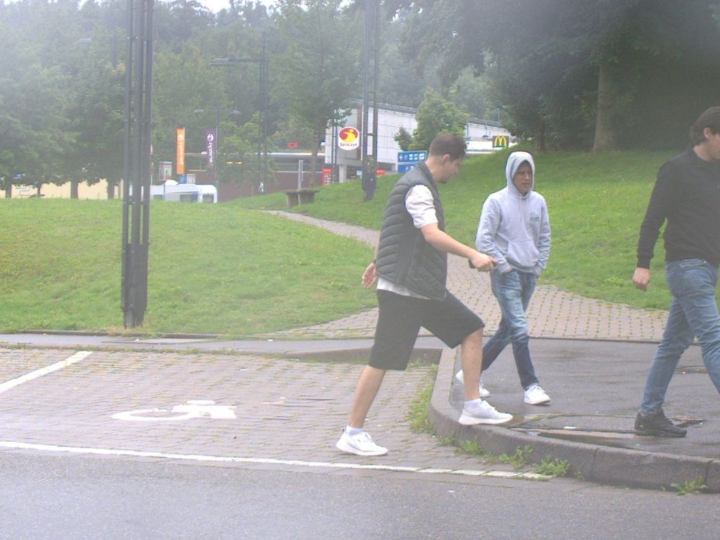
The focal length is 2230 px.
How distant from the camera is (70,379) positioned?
1827 cm

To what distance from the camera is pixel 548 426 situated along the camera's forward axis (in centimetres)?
1342

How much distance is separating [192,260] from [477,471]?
1456 cm

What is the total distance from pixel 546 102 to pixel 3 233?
85.4 ft

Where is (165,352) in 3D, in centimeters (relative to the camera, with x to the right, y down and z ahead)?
(-179, 75, 2054)

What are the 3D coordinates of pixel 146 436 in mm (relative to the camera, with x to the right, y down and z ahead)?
(-1389, 1076, 14537)

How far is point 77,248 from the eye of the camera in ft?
92.4

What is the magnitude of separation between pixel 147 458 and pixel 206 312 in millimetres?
11035

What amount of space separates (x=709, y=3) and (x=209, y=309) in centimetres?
2485

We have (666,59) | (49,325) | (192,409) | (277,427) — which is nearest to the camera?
(277,427)

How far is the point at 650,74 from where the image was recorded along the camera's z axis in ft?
151

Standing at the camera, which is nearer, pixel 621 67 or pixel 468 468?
pixel 468 468

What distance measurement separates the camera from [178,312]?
24384mm

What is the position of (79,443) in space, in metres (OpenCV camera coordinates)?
(-1.81, 1.11, 14.38)

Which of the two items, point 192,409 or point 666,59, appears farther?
point 666,59

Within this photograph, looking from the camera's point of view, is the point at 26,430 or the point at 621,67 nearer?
the point at 26,430

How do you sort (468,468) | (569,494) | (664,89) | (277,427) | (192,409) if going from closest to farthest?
(569,494) < (468,468) < (277,427) < (192,409) < (664,89)

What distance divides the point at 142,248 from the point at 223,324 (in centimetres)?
502

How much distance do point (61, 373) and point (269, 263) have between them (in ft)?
24.9

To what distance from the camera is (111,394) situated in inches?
679

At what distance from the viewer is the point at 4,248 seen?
28.7 m

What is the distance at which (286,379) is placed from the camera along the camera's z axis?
18177 millimetres

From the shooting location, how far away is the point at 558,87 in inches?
1999
